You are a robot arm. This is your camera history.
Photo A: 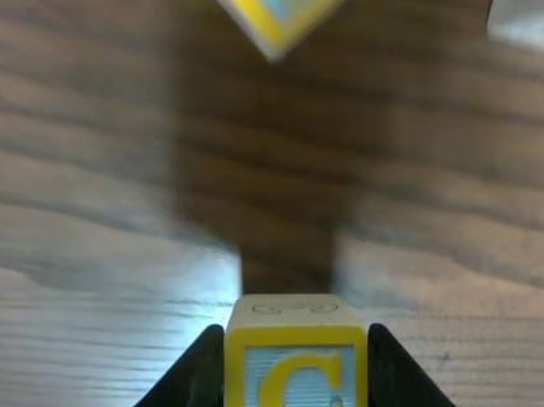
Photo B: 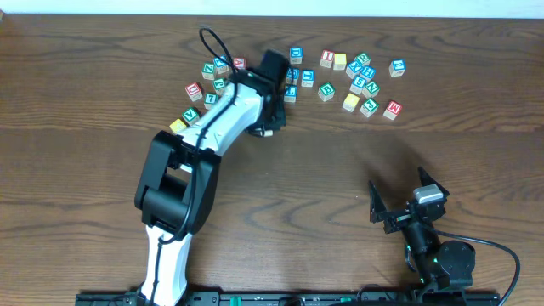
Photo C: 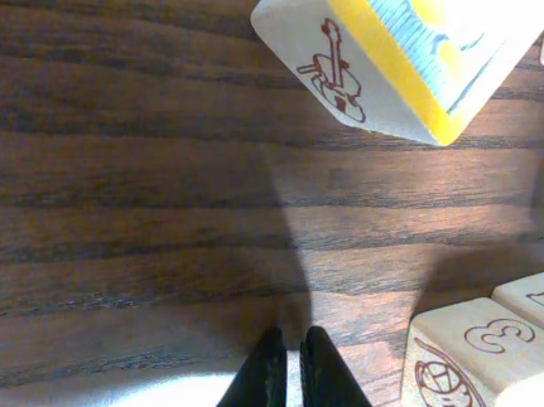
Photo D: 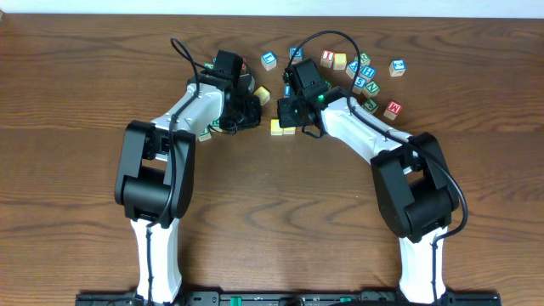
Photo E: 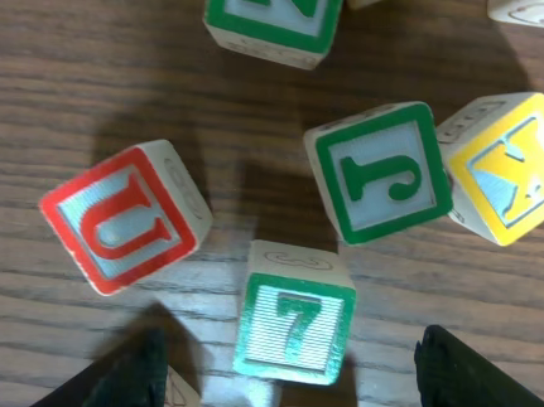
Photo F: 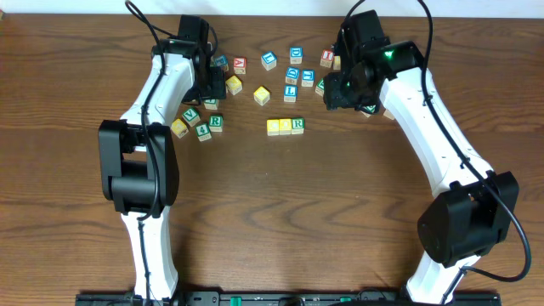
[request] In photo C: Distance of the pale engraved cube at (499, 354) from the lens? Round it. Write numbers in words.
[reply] nine centimetres
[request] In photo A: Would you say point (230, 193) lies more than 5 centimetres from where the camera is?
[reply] yes
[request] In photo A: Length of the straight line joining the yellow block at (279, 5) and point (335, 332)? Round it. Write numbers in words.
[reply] six centimetres
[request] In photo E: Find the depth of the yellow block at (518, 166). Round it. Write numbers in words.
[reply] ten centimetres
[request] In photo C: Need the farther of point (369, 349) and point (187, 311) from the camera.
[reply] point (369, 349)
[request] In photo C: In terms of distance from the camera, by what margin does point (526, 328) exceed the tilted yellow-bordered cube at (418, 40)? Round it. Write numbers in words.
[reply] five centimetres
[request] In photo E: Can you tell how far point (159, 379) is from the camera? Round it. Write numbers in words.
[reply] nine centimetres
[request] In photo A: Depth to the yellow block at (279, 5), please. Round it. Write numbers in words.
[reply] eight centimetres
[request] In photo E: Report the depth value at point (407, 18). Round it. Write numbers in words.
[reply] twelve centimetres
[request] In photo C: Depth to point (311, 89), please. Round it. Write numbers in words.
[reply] eight centimetres
